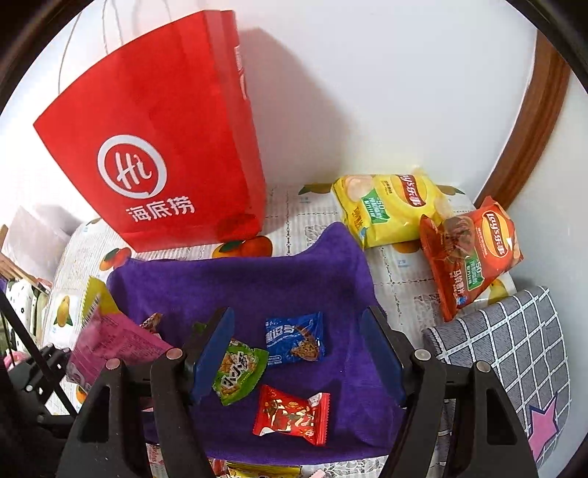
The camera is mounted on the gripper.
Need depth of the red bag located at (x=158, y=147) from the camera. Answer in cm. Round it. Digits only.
15
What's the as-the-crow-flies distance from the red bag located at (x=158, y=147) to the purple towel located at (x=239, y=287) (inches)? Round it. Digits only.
7
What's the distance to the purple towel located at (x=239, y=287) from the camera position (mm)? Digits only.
247
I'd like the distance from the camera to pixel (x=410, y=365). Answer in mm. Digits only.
66
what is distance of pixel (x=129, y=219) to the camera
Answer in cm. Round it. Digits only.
23
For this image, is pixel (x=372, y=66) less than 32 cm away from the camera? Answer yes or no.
Yes.
